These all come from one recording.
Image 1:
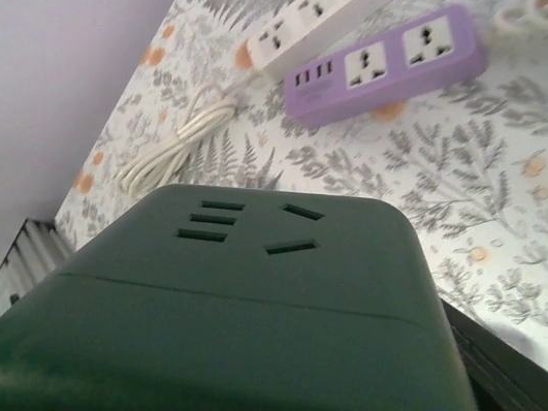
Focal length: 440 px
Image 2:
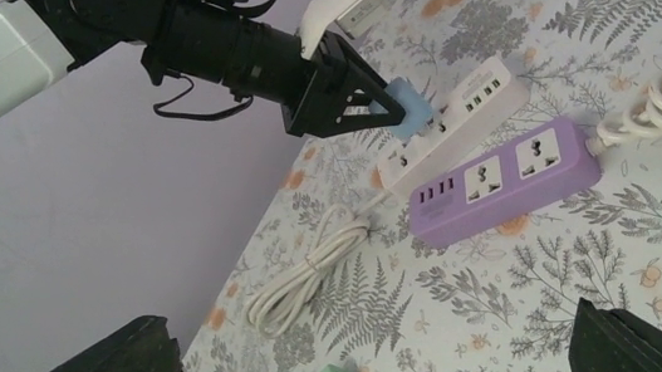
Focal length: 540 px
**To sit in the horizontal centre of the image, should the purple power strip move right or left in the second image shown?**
left

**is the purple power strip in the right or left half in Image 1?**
right

